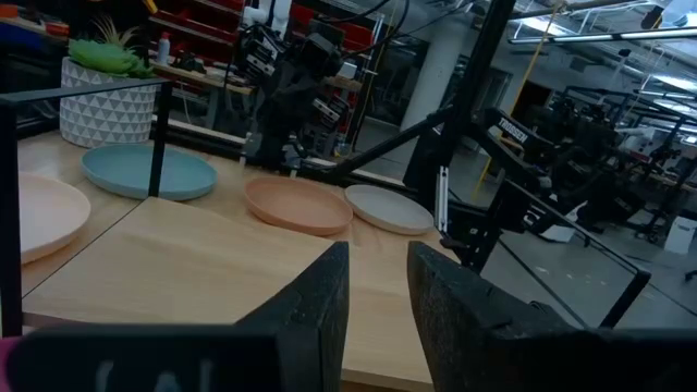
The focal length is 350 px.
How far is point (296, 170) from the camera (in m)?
0.773
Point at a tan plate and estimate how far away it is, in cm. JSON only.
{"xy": [298, 207], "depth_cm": 63.1}
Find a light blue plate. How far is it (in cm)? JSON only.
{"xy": [114, 163], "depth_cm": 55.6}
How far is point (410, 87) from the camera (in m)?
3.811
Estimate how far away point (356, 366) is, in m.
0.279
